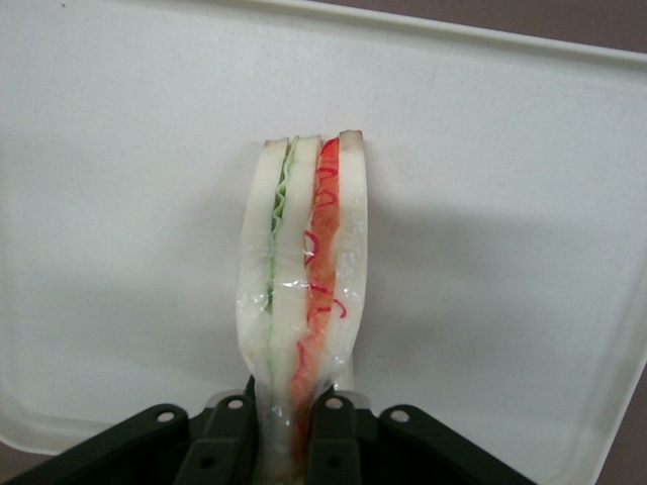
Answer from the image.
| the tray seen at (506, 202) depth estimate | 203 millimeters. |
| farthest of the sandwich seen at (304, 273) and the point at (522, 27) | The point at (522, 27). |
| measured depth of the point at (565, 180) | 199 millimeters. |
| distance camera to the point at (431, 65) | 186 millimeters. |
